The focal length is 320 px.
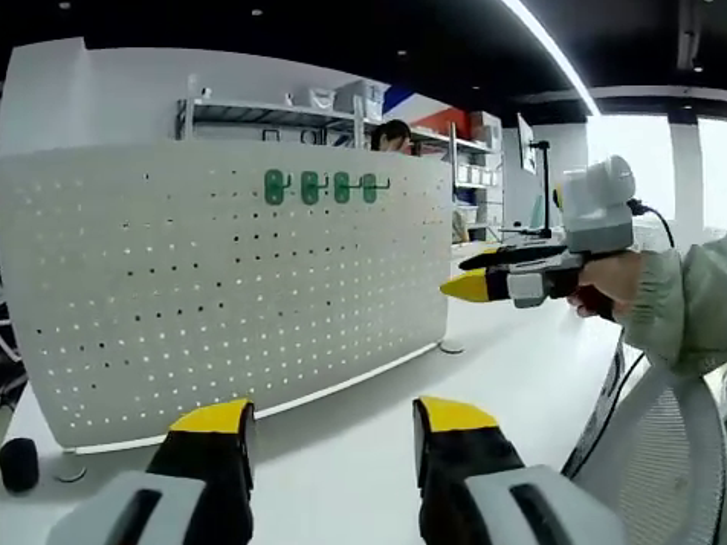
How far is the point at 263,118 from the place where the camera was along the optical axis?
252.2 cm

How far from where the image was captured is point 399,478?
1.021 feet

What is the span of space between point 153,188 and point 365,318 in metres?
0.358

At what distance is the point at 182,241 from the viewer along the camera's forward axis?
31.2cm

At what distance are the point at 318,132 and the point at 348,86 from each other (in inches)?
24.24

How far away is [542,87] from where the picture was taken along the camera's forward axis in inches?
151.83

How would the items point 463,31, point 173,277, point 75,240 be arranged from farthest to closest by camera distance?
point 463,31
point 173,277
point 75,240

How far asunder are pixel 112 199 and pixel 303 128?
317.2cm

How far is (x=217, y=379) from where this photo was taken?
0.365 m

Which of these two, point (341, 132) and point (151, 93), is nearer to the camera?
point (151, 93)

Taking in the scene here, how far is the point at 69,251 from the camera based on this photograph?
0.229 metres

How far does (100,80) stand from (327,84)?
236.9cm

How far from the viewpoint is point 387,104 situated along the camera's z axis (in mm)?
3787

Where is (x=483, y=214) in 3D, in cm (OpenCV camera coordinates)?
(167.8, -77.7, 423.3)

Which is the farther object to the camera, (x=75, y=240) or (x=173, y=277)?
(x=173, y=277)

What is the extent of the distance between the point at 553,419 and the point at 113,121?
3078mm

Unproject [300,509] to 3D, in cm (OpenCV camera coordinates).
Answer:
(-5.7, 24.5, 26.3)

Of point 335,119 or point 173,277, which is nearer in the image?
point 173,277

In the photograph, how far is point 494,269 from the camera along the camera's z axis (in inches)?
10.77

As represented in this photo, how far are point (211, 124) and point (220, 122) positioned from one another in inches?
3.35

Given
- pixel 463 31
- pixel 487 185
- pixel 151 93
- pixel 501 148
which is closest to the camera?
pixel 151 93

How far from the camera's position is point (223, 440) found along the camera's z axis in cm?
7.9

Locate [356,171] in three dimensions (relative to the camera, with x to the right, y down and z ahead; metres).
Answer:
(-0.008, -0.143, 0.447)
